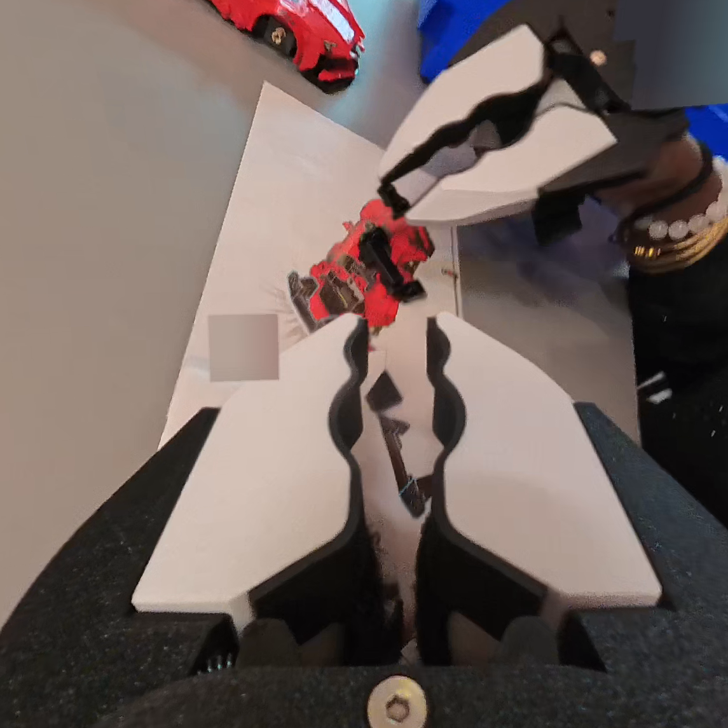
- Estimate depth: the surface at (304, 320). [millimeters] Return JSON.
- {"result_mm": 215}
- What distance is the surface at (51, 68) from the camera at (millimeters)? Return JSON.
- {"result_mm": 212}
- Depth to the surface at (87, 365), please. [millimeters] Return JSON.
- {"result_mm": 167}
